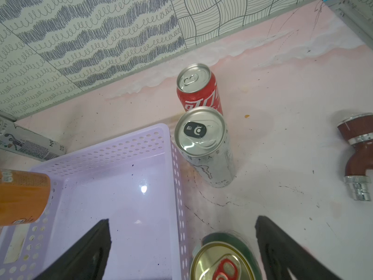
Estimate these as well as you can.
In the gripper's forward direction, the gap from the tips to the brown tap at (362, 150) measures 4.7 in.
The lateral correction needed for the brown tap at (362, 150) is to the right.
